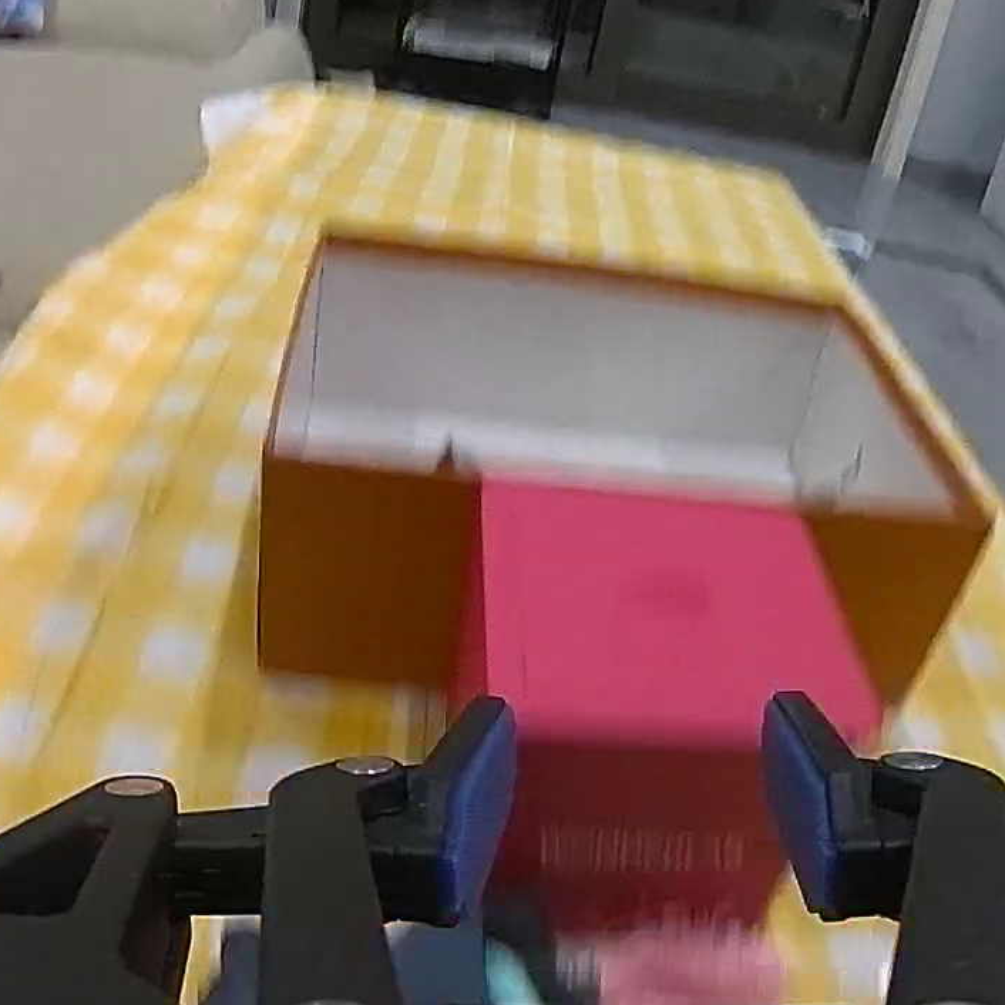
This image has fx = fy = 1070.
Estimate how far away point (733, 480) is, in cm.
61.3
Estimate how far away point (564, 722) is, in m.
0.282
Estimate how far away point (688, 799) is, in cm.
30.3
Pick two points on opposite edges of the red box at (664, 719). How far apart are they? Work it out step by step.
Real size ~ 14.8 cm
Edge pixels: (644, 922), (686, 498)
Size in pixels = sqrt((686 - 644)**2 + (922 - 498)**2) = 426 px
